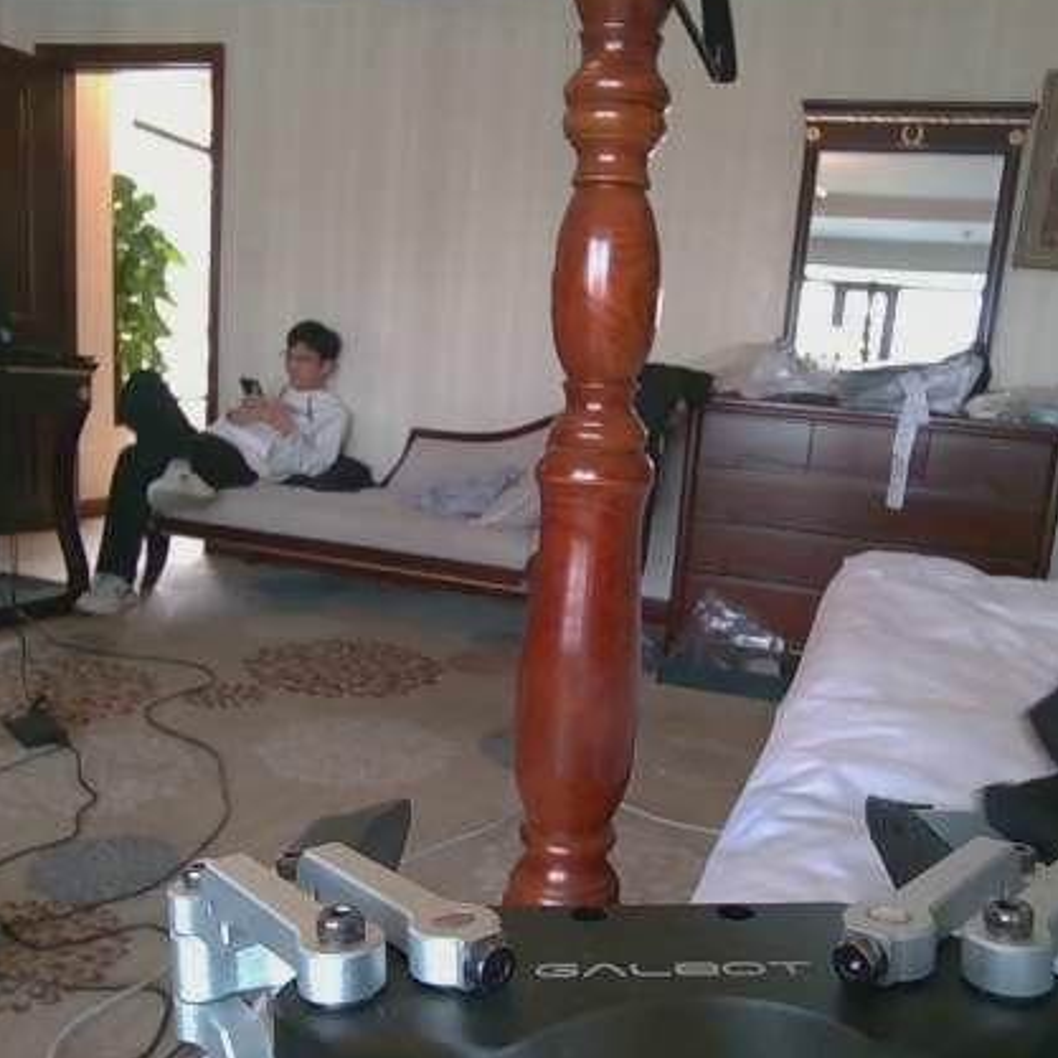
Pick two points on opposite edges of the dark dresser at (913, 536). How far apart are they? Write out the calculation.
Actual span ≈ 113.6 cm
Edges: (684, 516), (1051, 549)
Apparent span = √((1051 - 684)² + (549 - 516)²) = 368 px
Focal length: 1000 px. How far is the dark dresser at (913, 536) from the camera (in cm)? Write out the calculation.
Depth = focal length × actual span / apparent span = 1000 × 113.6 / 368 = 308.7 cm
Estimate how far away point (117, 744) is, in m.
2.22
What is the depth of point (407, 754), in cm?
234.8
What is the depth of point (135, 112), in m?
4.37
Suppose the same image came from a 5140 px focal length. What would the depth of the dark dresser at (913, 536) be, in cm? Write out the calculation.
Depth = focal length × actual span / apparent span = 5140 × 113.6 / 368 = 1586.7 cm
